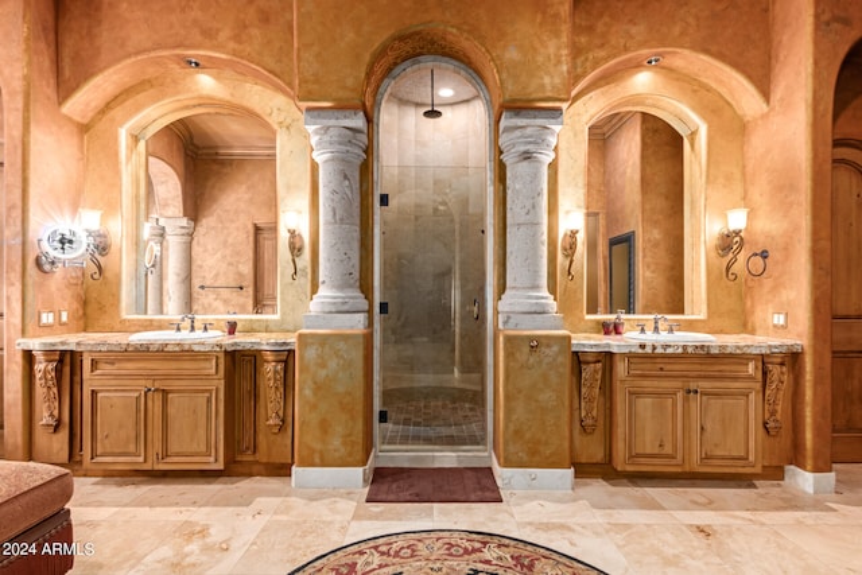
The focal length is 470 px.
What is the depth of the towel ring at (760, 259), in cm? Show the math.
Edges: (759, 250), (758, 277)
True size ≈ 20.8 cm
Apparent size = √((759 - 758)² + (277 - 250)²) = 27 px
Distance = focal length × true size / apparent size = 470 × 20.8 / 27 = 362.1 cm
